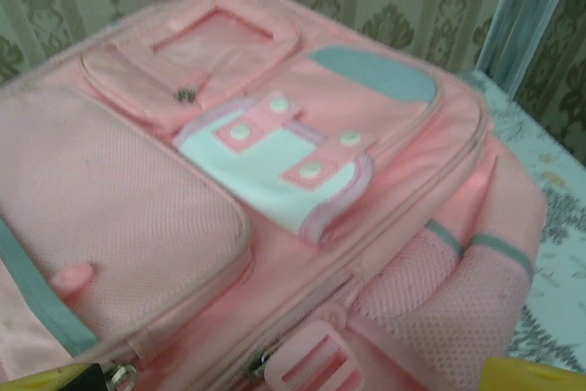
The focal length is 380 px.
Q1. After exchanging the two side halves of this picture, would the left half contain the part of the bag near (168, 195)?
A1. no

Q2. Is the bag near (168, 195) less or more of a hazard to an arm working on the left side of the view than to one on the right?
A2. more

